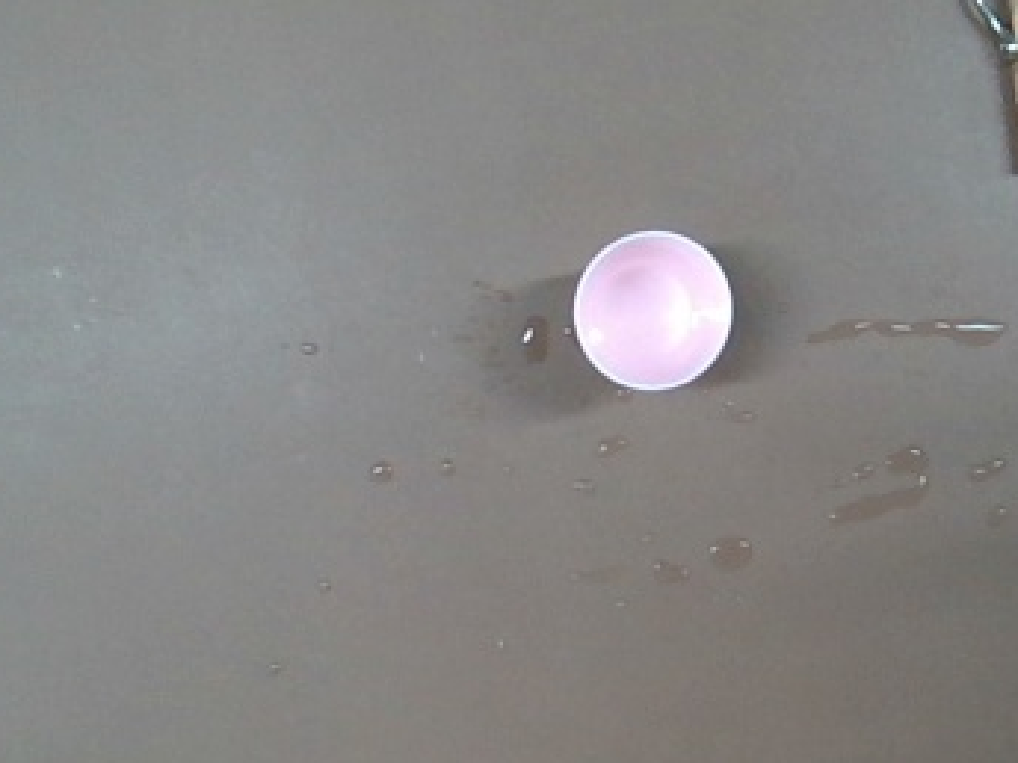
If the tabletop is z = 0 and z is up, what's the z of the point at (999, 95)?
0.0 cm
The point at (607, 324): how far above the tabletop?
3.4 cm
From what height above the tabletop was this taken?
64.9 cm
